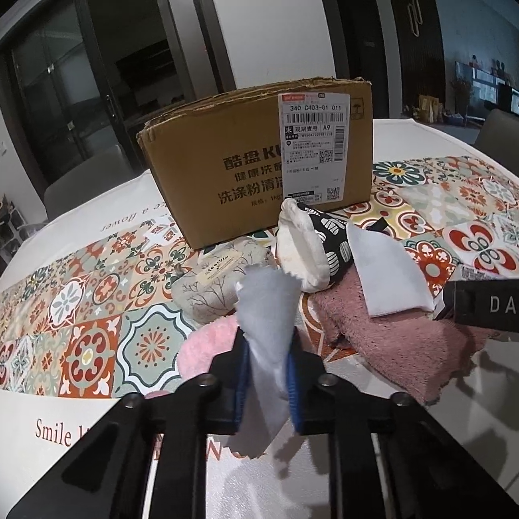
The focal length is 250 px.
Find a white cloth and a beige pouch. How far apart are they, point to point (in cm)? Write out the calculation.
White cloth: at (264, 315), depth: about 10.2 cm
Beige pouch: at (209, 288), depth: about 20.1 cm
Gap in the image plane: about 4.7 cm
Depth gap = 20.1 - 10.2 = 9.9 cm
Distance = sqrt(gap in the image plane^2 + depth gap^2) = sqrt(4.7^2 + 9.9^2) = 11.0 cm
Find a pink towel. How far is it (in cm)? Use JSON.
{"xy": [389, 343], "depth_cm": 14.8}
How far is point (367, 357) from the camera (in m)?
0.149
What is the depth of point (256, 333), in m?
0.100
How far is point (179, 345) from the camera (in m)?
0.198
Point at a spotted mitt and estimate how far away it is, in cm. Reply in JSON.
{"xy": [309, 248], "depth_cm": 17.8}
